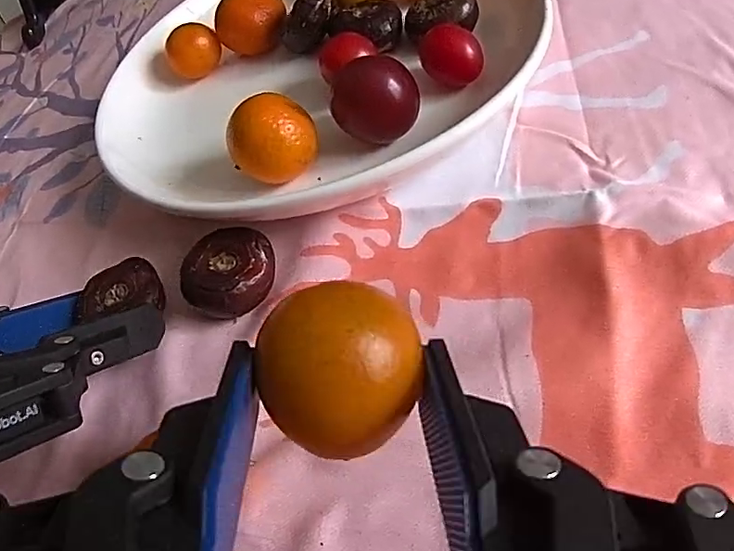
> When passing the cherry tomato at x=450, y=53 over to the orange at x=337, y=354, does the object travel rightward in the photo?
no
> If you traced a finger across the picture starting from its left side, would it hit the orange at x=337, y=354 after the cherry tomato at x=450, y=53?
no
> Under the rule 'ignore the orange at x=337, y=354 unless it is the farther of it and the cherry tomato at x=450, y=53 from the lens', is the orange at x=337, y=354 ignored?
yes
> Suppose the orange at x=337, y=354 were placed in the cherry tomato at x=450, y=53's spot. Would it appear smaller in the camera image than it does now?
yes
